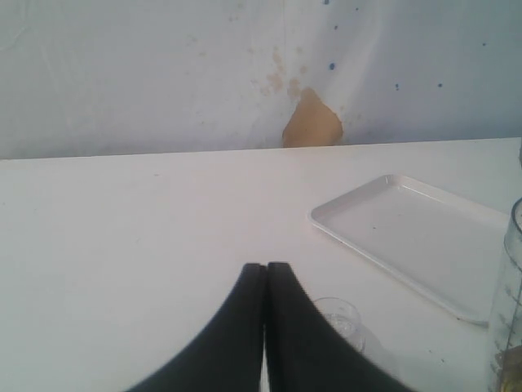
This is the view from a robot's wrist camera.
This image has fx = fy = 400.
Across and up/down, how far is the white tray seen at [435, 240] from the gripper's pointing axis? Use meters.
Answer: right by 0.194; down by 0.151
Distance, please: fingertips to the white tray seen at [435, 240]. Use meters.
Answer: 0.385
